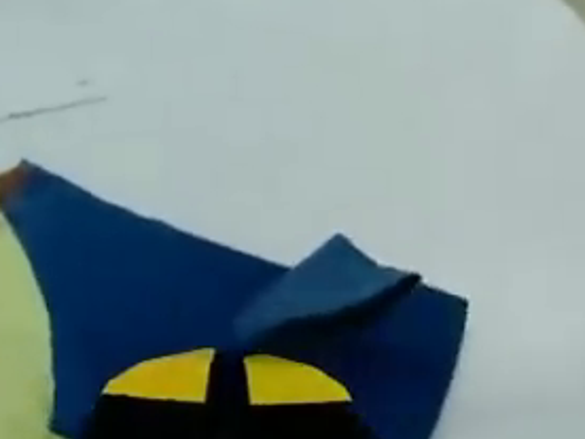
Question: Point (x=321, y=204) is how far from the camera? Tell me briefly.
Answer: Measured from the camera, point (x=321, y=204) is 26.4 cm away.

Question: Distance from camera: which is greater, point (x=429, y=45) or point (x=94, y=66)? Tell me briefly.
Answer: Given point (x=429, y=45) and point (x=94, y=66), the farther one from the lens is point (x=94, y=66).

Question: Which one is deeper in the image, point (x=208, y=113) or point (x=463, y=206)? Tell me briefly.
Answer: Comparing point (x=463, y=206) with point (x=208, y=113), the object at greater depth is point (x=208, y=113).

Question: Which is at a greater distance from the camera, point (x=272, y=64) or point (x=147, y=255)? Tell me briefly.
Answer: Of point (x=272, y=64) and point (x=147, y=255), the more distant from the viewpoint is point (x=272, y=64).

